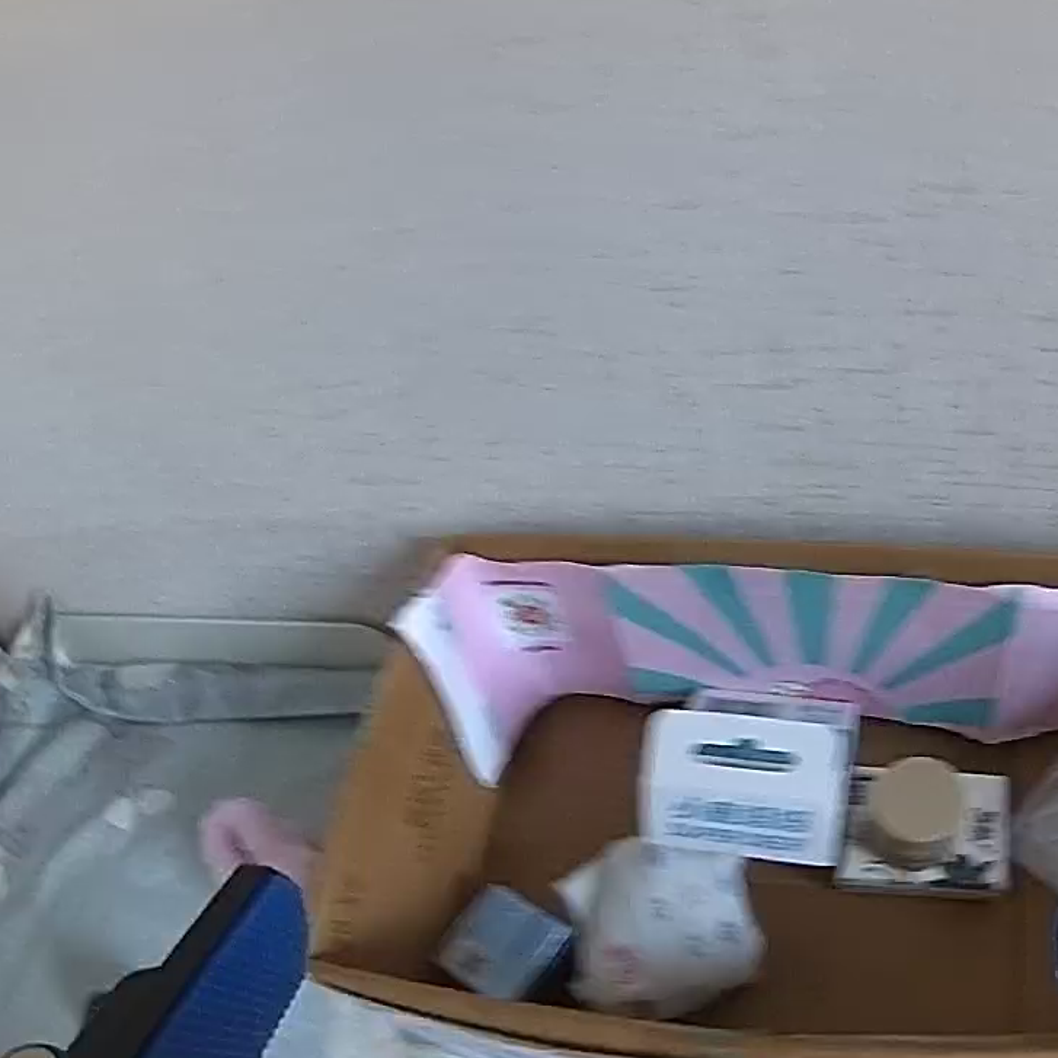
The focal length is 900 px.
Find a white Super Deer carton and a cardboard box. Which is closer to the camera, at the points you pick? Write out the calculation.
White Super Deer carton: pixel (748, 790), depth: about 28.0 cm
Cardboard box: pixel (821, 1045), depth: about 19.7 cm
Comparison: 19.7 < 28.0
Closer to the camera: cardboard box
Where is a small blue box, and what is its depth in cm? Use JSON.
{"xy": [504, 939], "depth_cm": 29.5}
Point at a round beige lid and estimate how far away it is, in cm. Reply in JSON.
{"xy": [919, 801], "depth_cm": 28.7}
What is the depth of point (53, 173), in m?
0.23
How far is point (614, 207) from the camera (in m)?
0.24
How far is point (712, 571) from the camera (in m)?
0.32
